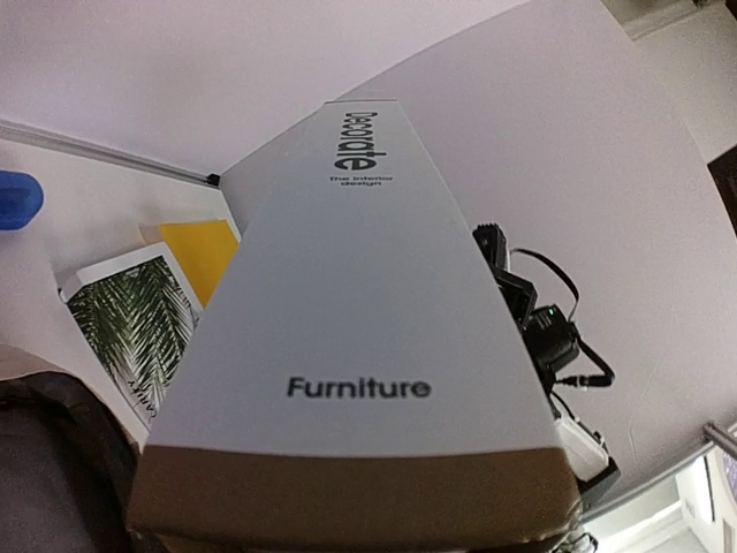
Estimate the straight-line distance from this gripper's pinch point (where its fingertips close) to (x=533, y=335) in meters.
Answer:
0.362

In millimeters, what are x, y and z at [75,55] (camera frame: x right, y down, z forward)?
(-343, -259, 340)

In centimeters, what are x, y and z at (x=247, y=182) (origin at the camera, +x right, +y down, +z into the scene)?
(-24.4, -19.0, 82.4)

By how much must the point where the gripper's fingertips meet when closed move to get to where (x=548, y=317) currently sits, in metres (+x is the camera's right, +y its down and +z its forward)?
(0.212, 0.002, 0.307)

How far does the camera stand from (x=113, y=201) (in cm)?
47.9

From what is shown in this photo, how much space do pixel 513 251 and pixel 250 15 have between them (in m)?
0.594

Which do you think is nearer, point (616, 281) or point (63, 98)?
point (63, 98)

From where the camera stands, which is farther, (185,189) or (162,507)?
(185,189)

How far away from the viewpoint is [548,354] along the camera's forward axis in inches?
15.49

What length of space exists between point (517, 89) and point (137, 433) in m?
0.835

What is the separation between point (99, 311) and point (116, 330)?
0.027 metres

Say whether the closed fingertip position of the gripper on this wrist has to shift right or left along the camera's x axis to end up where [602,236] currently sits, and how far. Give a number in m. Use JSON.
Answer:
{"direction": "right", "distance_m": 0.467}

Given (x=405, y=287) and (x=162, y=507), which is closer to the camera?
(x=162, y=507)

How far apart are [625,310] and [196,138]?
0.884m

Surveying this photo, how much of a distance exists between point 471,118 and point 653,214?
0.417 meters

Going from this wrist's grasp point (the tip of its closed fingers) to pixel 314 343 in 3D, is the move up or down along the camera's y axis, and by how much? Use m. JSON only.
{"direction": "up", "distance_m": 0.040}

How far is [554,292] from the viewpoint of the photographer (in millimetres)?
676

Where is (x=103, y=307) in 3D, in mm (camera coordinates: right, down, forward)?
(-265, 39, 347)

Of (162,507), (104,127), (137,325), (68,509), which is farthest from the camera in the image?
(104,127)

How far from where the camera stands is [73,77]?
366 mm

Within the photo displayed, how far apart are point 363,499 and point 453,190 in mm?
727

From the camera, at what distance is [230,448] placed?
44 mm

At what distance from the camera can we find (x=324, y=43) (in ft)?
1.909

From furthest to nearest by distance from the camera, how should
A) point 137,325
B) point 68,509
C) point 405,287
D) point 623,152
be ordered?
point 623,152 > point 137,325 > point 68,509 > point 405,287

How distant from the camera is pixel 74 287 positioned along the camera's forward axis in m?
0.334

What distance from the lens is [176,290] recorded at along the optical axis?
47.4 centimetres

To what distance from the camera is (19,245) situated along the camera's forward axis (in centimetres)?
30.5
